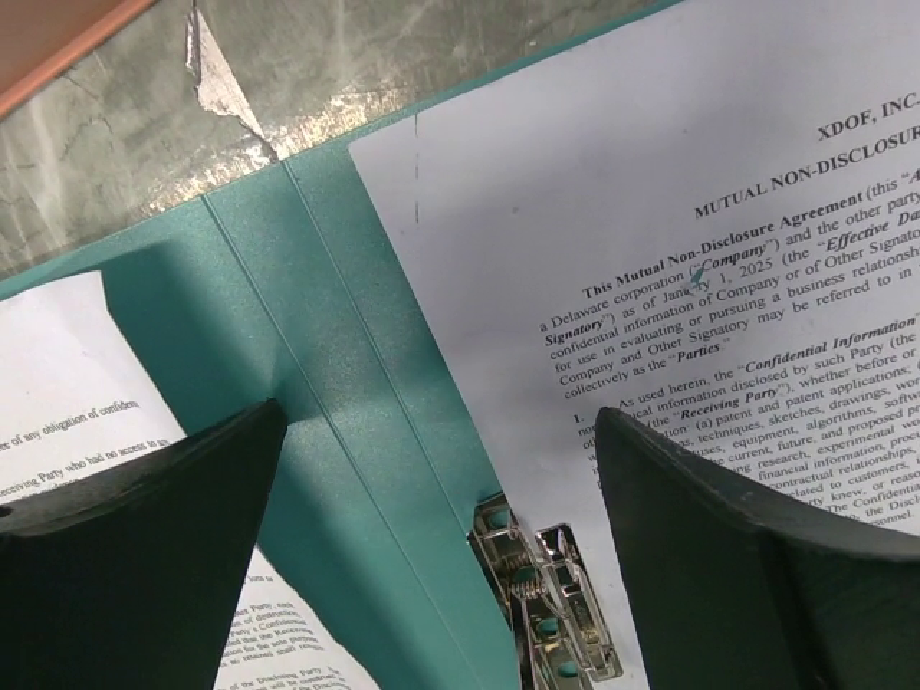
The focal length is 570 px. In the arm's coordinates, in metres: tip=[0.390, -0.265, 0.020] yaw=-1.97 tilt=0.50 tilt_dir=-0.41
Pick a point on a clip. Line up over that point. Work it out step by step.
Clip: at (541, 585)
Where the gripper would land: (435, 413)
Gap right in the image ≈ 0.032 m
Gap up in the image ≈ -0.060 m
Image right, in the arm's axes = (cos(yaw), sin(yaw)) = (cos(-1.97), sin(-1.97)) = (-0.389, -0.921)
Image up, in the arm's axes = (-sin(yaw), cos(yaw)) = (0.921, -0.389)
Move = gap right × image right + gap up × image up = 0.032 × (-0.389, -0.921) + (-0.060) × (0.921, -0.389) = (-0.068, -0.006) m
Target = tip + move = (0.390, -0.265) + (-0.068, -0.006) = (0.322, -0.271) m
Length of the move = √((-0.068)² + (-0.006)²) = 0.068 m
Already lined up (within 0.02 m)? 0.068 ≥ 0.02, so no
